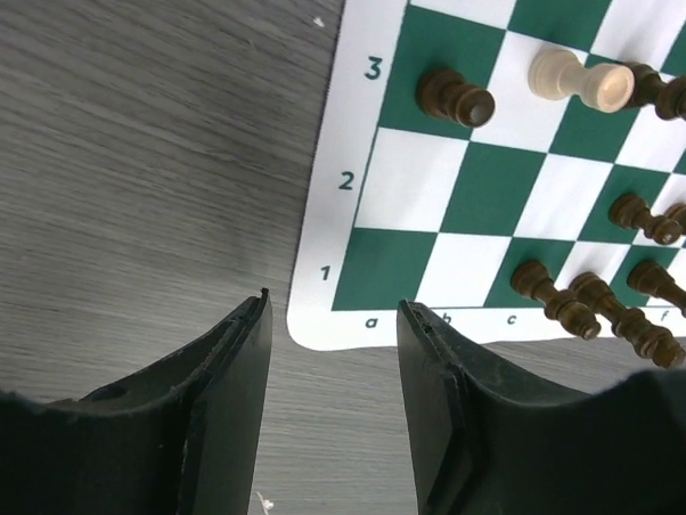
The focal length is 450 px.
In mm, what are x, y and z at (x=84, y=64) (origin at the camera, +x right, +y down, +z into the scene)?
(-68, -51, 116)

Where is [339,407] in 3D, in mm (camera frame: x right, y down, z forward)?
(-2, 71, 213)

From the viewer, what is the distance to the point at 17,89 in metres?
0.114

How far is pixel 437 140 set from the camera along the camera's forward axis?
15.8 cm

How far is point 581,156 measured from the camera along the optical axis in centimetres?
18.2

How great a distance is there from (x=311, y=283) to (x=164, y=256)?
0.054 metres

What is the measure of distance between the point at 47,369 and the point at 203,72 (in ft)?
0.381

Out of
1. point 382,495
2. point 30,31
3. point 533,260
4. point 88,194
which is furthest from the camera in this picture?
point 382,495

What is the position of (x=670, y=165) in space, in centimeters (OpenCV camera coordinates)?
(15.0, -4.2, 20.0)

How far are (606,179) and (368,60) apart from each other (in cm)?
12.3

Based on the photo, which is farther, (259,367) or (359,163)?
(359,163)

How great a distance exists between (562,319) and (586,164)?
6.6 centimetres

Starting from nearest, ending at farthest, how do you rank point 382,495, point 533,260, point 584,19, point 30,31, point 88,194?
point 30,31, point 88,194, point 584,19, point 533,260, point 382,495

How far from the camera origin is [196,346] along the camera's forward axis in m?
0.098

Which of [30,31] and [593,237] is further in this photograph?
[593,237]

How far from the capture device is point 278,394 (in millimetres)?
197

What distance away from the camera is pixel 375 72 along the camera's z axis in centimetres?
14.0

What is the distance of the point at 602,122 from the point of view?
177mm

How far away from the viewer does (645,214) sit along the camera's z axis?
194mm

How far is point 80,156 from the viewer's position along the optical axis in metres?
0.127

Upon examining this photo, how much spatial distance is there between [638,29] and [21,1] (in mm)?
194

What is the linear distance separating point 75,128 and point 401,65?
3.85 inches
